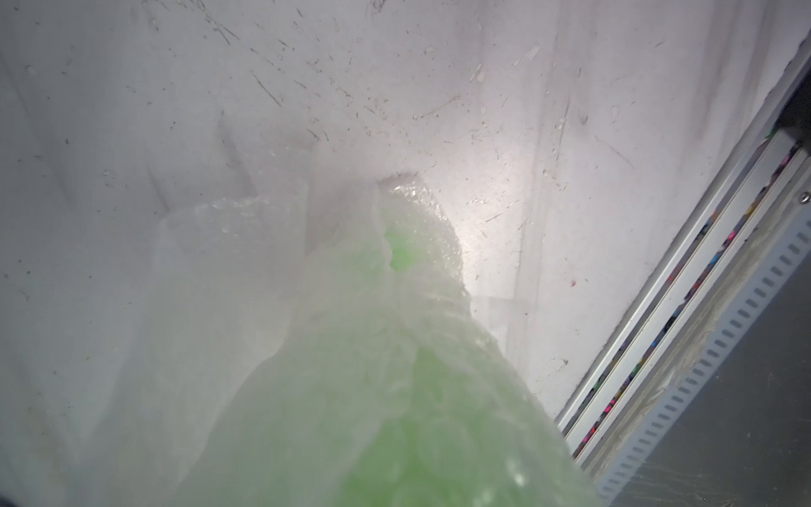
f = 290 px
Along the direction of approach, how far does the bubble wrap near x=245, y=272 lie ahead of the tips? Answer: roughly 0.102 m
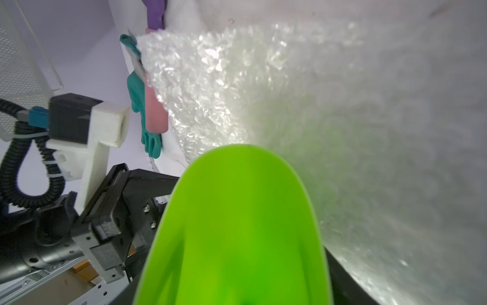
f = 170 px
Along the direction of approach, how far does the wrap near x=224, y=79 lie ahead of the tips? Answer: roughly 0.044 m
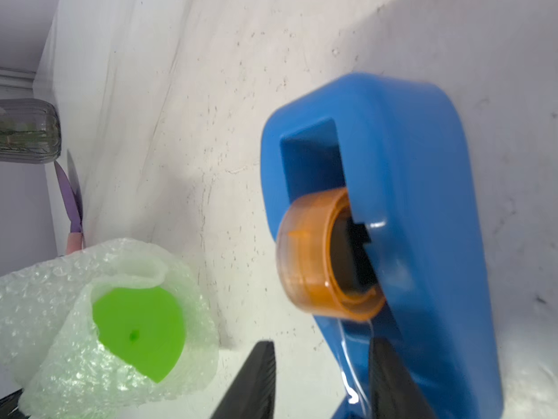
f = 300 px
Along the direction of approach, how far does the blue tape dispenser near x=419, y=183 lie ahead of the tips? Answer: roughly 0.009 m
